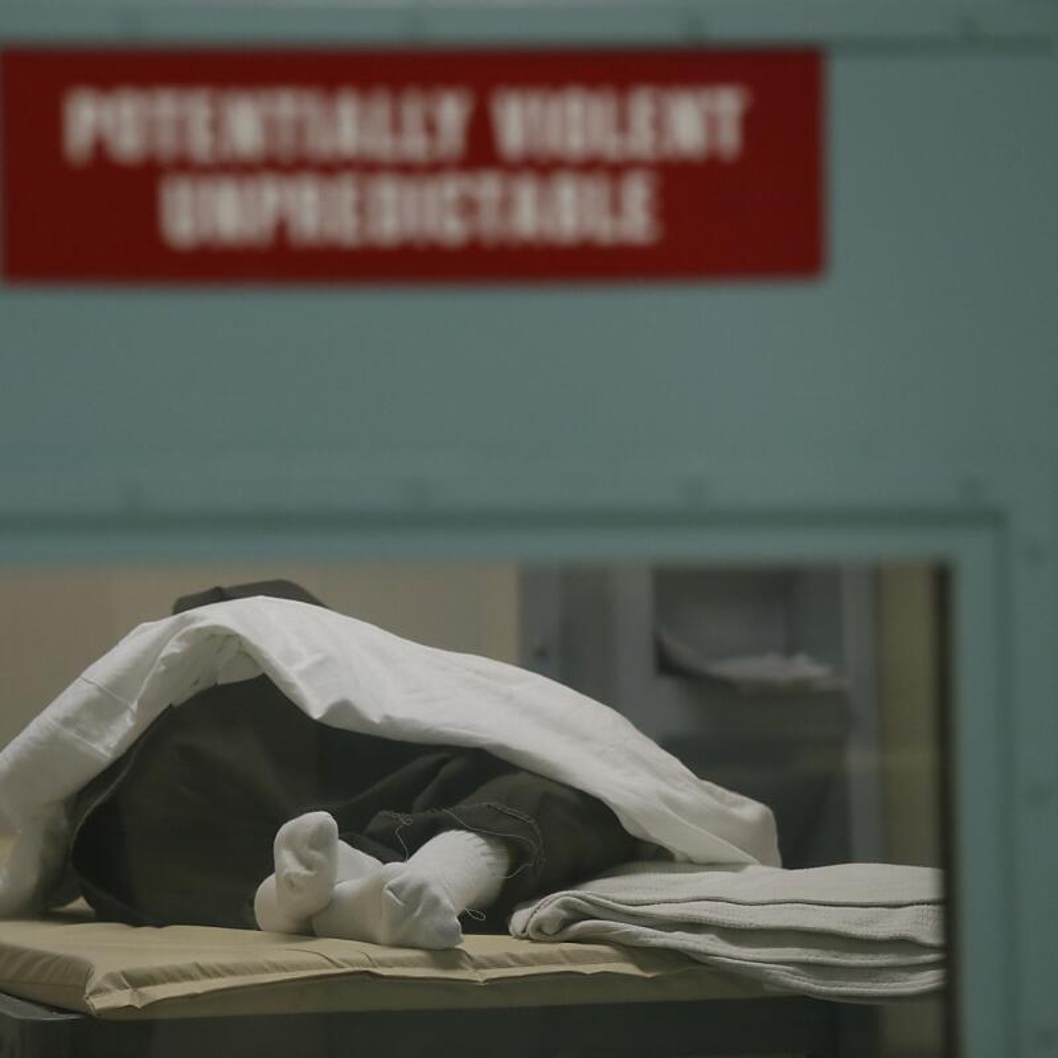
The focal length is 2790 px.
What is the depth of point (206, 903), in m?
2.82
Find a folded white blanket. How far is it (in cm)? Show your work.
Pixel: (351, 700)
Edge pixels: (45, 713), (770, 813)
Size in pixels = sqrt((770 - 45)**2 + (813 - 713)**2) = 732 px
Actual size ~ 73.3 cm
Distance from the camera = focal length * actual size / size in pixels = 2790 * 73.3 / 732 = 279.4 cm
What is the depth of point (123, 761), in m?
2.88
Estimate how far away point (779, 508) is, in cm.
214.6
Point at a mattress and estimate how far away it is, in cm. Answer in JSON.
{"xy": [175, 956], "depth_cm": 258.9}
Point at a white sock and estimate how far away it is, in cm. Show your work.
Pixel: (418, 893)
Edge pixels: (318, 935), (509, 857)
Size in pixels = sqrt((509 - 318)**2 + (935 - 857)**2) = 206 px
Actual size ~ 19.8 cm
Distance from the camera = focal length * actual size / size in pixels = 2790 * 19.8 / 206 = 268.2 cm
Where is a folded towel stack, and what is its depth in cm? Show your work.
Pixel: (766, 923)
Edge pixels: (519, 907), (940, 936)
Size in pixels = sqrt((940 - 519)**2 + (936 - 907)**2) = 422 px
Actual size ~ 41.4 cm
Distance from the camera = focal length * actual size / size in pixels = 2790 * 41.4 / 422 = 273.7 cm
